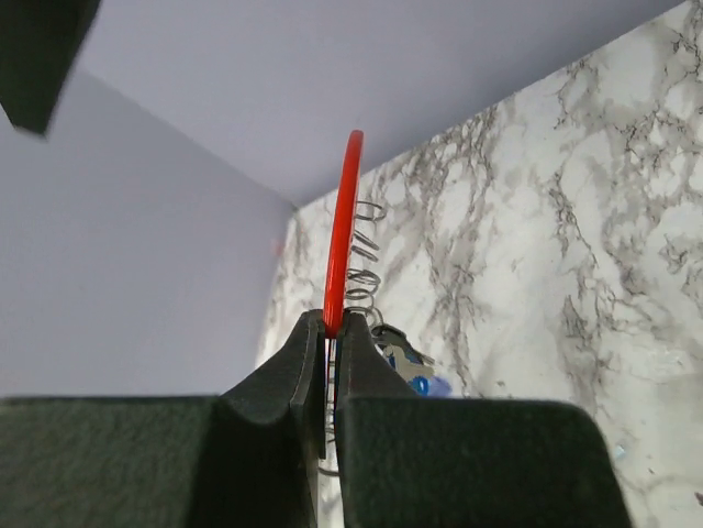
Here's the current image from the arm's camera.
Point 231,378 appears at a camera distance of 0.685 m.
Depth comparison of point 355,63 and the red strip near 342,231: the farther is point 355,63.
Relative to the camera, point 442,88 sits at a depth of 0.585 m.
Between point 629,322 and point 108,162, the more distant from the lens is point 108,162.
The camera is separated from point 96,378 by 0.546 m.
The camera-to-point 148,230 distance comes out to 0.644 m.
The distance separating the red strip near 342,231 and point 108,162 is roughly 0.619 m.
